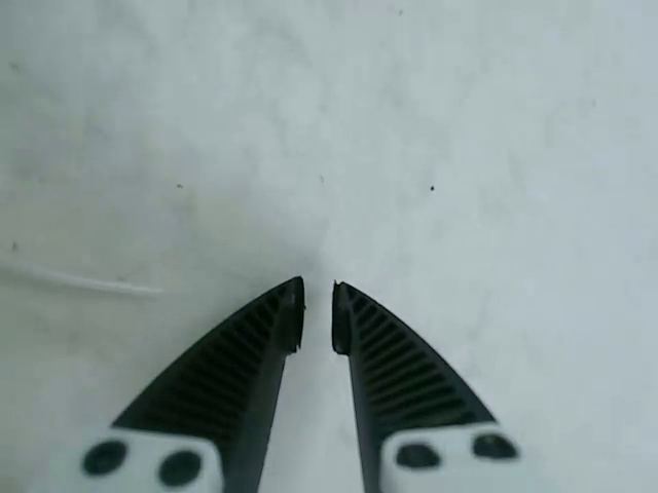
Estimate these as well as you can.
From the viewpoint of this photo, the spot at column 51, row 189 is 4.7 in away.
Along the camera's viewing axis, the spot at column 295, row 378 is 5.2 in out.
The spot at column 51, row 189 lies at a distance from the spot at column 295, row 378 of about 3.2 in.
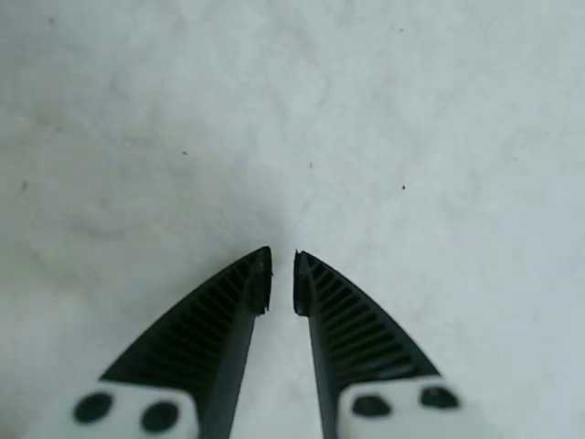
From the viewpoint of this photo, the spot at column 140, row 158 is 4.9 in away.
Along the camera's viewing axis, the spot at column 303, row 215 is 5.4 in out.
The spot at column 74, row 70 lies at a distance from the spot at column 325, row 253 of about 3.7 in.
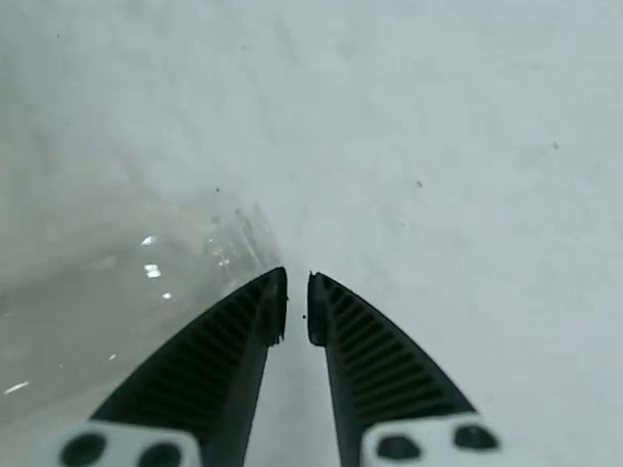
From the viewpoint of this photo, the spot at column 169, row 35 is 5.7 in away.
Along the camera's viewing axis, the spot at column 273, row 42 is 5.6 in out.
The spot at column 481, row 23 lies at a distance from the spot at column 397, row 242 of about 2.8 in.
